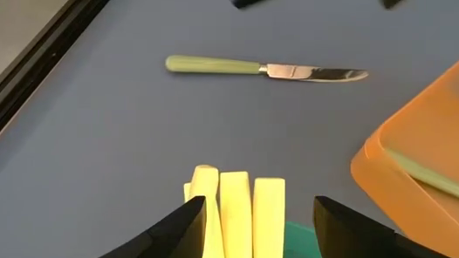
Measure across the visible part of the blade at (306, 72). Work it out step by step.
Actual size ≈ 11.2 cm
Edge pixels: (267, 70), (365, 77)
Size in pixels = √((365 - 267)² + (77 - 70)²) = 98 px
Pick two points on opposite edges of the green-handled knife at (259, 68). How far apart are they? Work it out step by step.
Actual size ≈ 21.8 cm
Edge pixels: (166, 62), (365, 76)
Size in pixels = √((365 - 166)² + (76 - 62)²) = 199 px
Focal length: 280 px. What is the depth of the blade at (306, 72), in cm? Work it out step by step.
Depth = focal length · actual size / size in pixels = 280 · 11.2 / 98 = 32.0 cm
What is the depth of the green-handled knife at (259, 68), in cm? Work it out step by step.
Depth = focal length · actual size / size in pixels = 280 · 21.8 / 199 = 30.7 cm
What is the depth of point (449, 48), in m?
0.341
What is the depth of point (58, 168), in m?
0.251
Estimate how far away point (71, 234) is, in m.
0.232
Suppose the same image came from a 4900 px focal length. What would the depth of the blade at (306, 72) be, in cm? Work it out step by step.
Depth = focal length · actual size / size in pixels = 4900 · 11.2 / 98 = 560.0 cm
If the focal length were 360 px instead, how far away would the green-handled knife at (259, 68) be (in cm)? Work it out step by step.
Depth = focal length · actual size / size in pixels = 360 · 21.8 / 199 = 39.4 cm
